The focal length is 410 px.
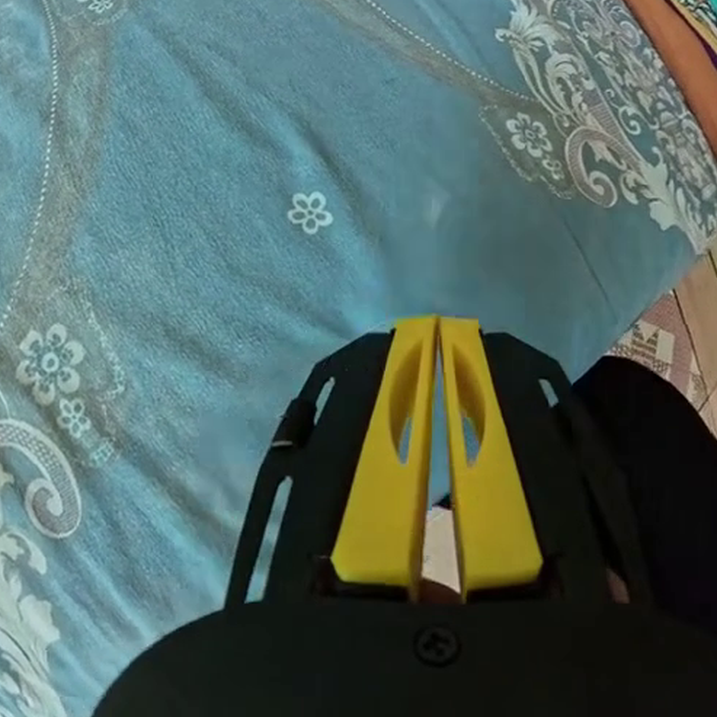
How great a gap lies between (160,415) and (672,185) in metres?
0.616

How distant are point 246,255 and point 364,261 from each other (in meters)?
0.084

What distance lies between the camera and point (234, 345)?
0.899 feet

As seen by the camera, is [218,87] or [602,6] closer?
[218,87]

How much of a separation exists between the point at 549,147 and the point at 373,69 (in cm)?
19.1

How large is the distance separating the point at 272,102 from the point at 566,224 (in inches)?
11.24

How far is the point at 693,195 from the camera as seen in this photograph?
0.417 metres

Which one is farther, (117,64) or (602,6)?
(602,6)

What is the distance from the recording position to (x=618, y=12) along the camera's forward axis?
39.6 centimetres

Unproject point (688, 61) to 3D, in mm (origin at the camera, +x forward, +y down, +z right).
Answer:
(392, -472, 495)

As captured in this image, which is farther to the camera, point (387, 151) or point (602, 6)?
point (602, 6)

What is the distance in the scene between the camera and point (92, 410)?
24.8cm

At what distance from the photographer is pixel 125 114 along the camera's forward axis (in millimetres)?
258

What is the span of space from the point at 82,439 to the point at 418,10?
1.552 feet

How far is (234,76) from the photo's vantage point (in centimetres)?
27.8

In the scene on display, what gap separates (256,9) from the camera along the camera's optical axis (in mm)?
281

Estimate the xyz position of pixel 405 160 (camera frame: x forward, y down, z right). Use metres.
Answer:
(0.310, -0.161, 0.034)

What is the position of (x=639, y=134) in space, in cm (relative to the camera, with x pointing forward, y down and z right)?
(38.6, -28.6, 34.4)

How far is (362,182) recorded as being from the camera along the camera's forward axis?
30.0 centimetres

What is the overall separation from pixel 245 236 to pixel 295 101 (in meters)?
0.121

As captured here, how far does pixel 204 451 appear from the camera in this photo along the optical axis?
0.265 m
